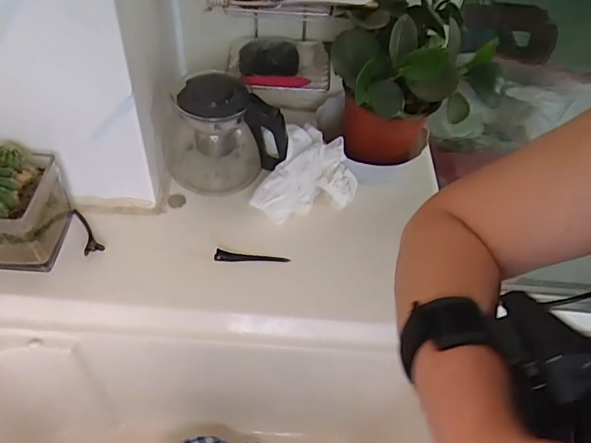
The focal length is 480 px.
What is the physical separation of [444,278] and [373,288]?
0.430 m

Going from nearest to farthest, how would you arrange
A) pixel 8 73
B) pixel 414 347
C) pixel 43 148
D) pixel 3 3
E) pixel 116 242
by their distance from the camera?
1. pixel 414 347
2. pixel 3 3
3. pixel 8 73
4. pixel 43 148
5. pixel 116 242

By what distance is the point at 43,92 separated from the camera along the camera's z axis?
0.465 metres

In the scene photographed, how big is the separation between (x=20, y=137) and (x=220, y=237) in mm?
247

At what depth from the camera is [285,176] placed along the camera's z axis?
58.5 centimetres

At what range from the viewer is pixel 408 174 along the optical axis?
2.104 feet

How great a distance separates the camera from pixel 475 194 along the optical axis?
0.333 metres

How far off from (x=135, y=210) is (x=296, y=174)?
0.202m

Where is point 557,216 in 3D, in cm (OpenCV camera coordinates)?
(15.8, -0.3, 29.2)

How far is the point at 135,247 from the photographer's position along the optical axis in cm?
57.8

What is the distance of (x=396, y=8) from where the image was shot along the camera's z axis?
1.751 feet

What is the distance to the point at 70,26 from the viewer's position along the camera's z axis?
16.32 inches

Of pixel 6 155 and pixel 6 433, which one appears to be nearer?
pixel 6 155

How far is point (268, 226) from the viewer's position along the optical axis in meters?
0.613

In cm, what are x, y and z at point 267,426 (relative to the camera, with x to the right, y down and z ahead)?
(-3.6, 26.7, 62.0)

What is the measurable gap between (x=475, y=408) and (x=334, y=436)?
0.449 metres

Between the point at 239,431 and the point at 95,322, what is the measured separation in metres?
0.253

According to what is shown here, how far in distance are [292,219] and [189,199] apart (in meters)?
0.133

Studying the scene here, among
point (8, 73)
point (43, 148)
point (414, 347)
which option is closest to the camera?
point (414, 347)

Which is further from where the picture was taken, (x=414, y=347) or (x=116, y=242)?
(x=116, y=242)

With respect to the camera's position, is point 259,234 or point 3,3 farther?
point 259,234

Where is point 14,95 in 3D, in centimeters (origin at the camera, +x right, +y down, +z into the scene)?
(-27.4, -12.3, 46.6)

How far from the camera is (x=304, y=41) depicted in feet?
2.093
